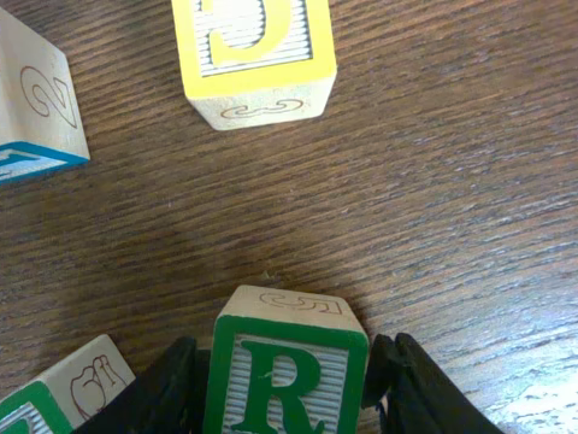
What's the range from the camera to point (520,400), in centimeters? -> about 11 centimeters
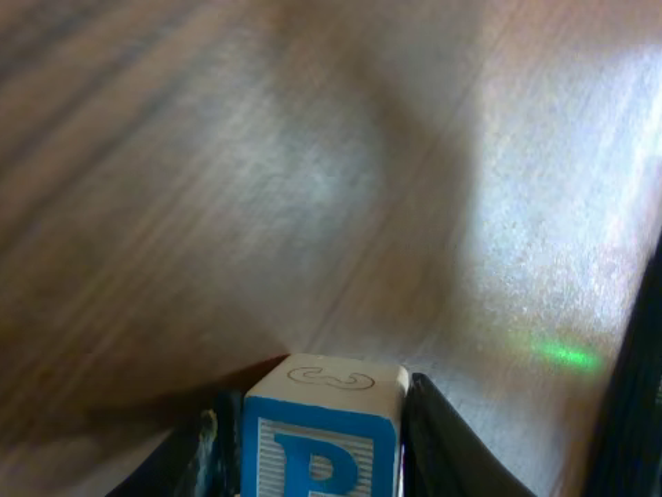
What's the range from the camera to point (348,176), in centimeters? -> about 13 centimeters
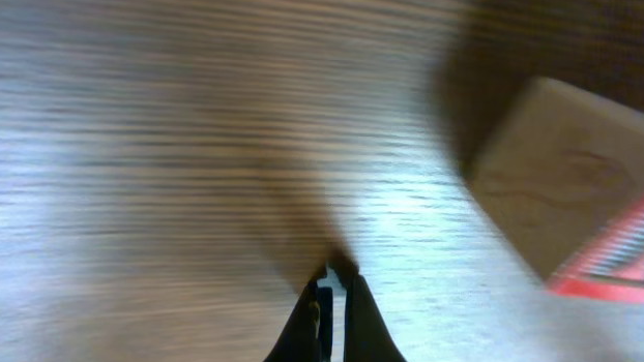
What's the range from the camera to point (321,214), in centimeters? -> about 8 centimeters
